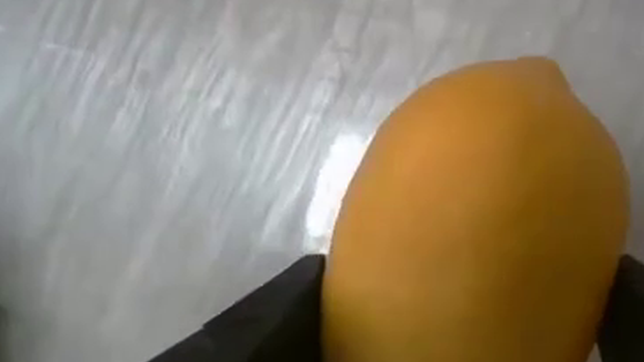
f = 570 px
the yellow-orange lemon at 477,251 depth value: 7.6 centimetres
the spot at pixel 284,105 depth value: 14.2 centimetres
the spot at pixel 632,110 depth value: 12.4 centimetres
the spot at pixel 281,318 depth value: 8.0 centimetres
